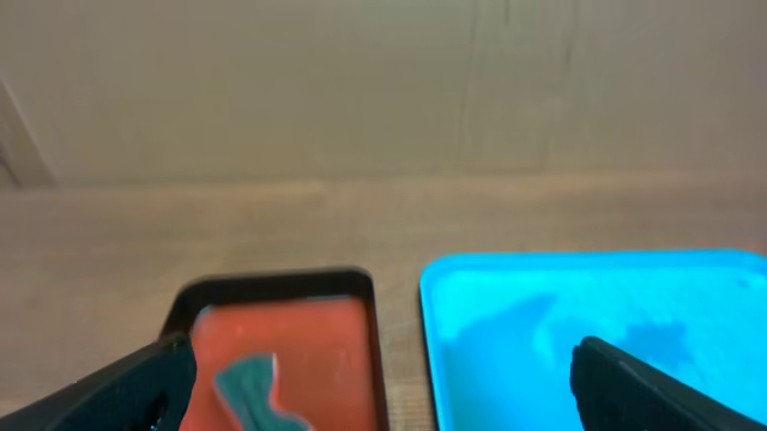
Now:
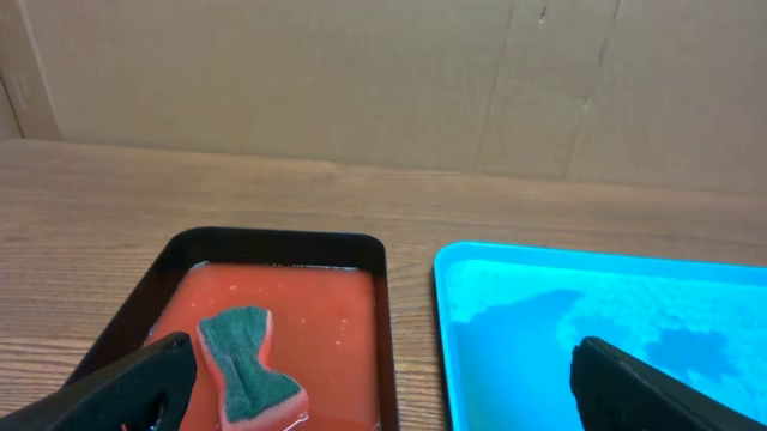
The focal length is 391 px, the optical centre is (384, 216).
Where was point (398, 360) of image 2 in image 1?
[393, 384]
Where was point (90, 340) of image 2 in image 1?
hidden
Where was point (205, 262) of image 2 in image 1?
[210, 306]
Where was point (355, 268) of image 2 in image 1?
[349, 295]
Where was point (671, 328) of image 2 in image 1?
[637, 322]
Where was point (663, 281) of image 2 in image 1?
[632, 274]
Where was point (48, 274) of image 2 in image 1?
[69, 336]
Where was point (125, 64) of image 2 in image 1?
[105, 108]
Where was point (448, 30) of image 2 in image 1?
[415, 44]
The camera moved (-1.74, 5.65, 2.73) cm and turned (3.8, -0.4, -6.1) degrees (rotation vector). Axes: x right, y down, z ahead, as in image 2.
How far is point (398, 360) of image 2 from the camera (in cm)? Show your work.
Same point in image 1: (393, 384)
Lens distortion: small
With the camera's turn undone = (393, 384) rotated by (-3.8, 0.4, 6.1) degrees = (376, 416)
Disparity in y = 416 - 360 = 56 px
Pixels from centre = 416 - 216 = 200 px
Depth = (focal length * move down - pixels from centre * move ahead) / disparity = (391 * 5.65 - 200 * 2.73) / 56 = (2209.15 - 546) / 56 = 1663.15 / 56 = 29.7 cm
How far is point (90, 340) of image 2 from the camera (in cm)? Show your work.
Same point in image 1: hidden, so can't triangulate
Depth by eye ≈ 28.6 cm
